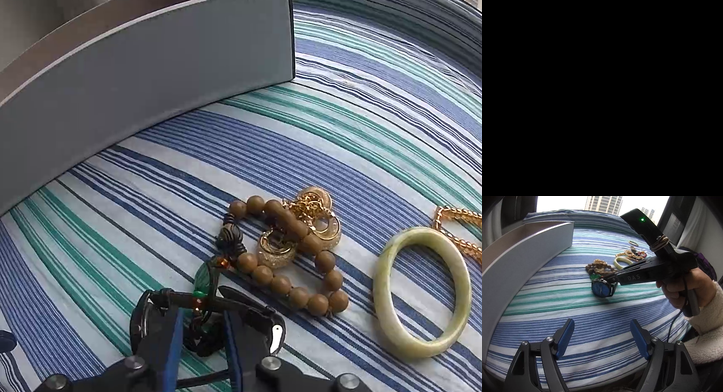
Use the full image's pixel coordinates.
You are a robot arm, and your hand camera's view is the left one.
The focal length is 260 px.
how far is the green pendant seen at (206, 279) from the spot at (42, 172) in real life 192 millimeters
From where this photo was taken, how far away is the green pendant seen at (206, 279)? 125 millimeters
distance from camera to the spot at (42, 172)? 191 millimeters
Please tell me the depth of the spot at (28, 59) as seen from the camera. 294 millimeters
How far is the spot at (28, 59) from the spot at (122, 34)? 346 millimeters
